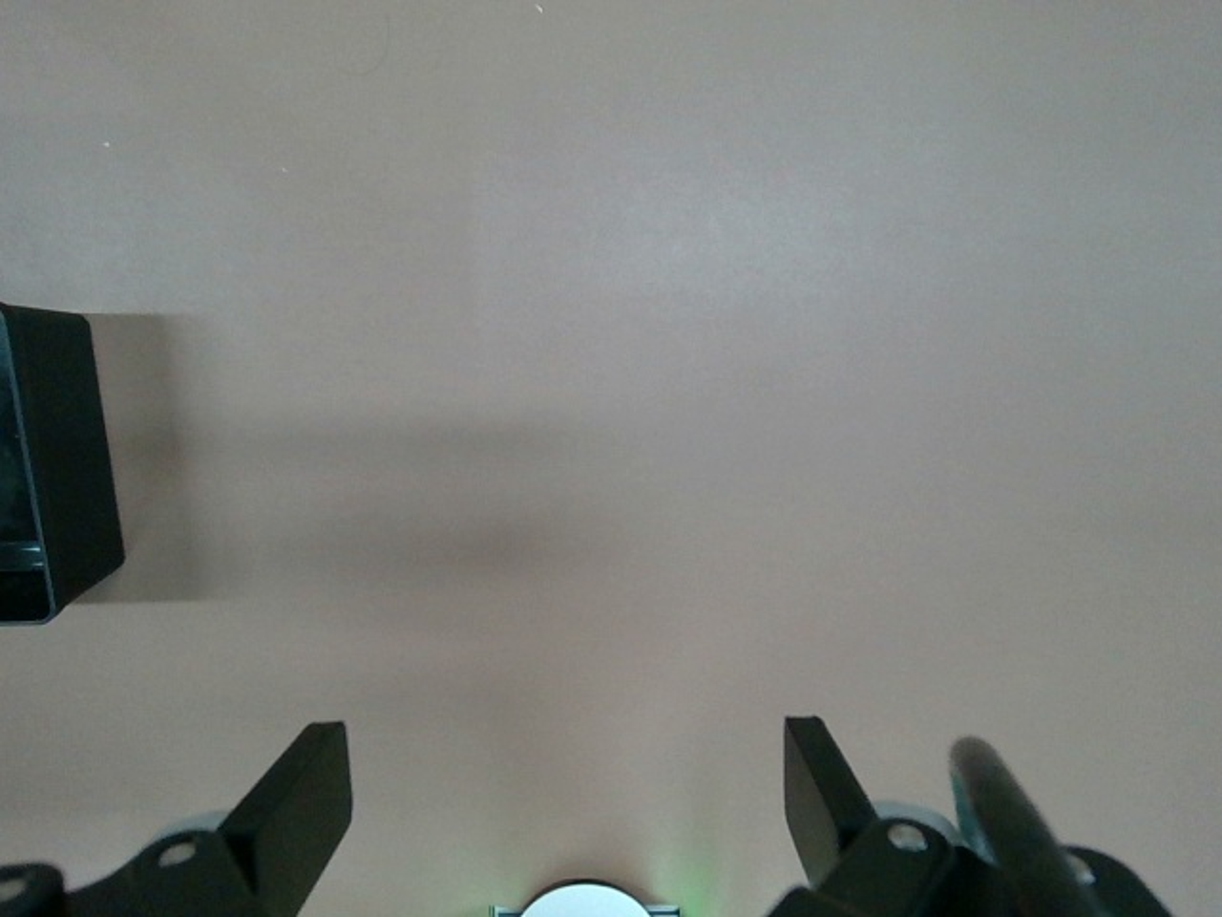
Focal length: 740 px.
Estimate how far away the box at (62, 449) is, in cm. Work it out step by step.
Real size ≈ 23.0 cm
Edges: (62, 312), (62, 608)
Size in pixels = 608 - 312 = 296 px
Depth = focal length × real size / size in pixels = 740 × 23.0 / 296 = 57.5 cm
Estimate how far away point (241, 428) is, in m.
0.638
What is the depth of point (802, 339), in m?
0.630
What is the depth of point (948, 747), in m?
0.707
